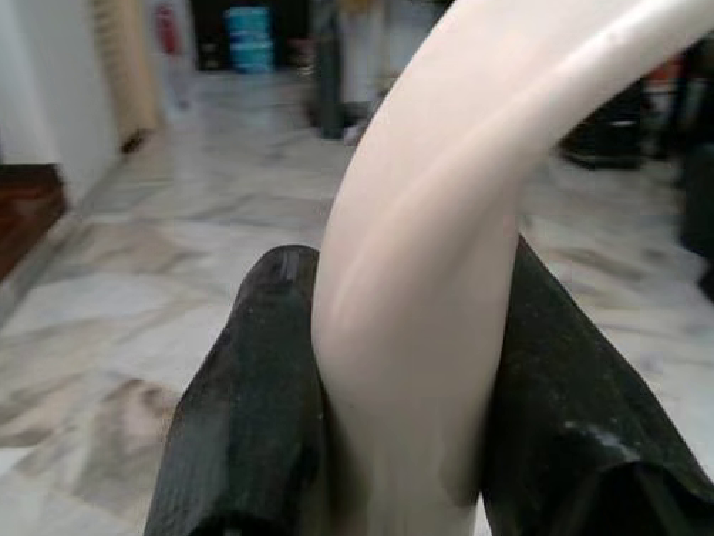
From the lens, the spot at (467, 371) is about 6.1 cm away.
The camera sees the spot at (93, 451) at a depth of 107.3 cm.
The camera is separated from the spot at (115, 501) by 97.7 cm.
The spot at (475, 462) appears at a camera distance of 7.0 cm.
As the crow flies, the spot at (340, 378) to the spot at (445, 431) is 1.3 cm.
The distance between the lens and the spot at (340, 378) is 6.1 cm.
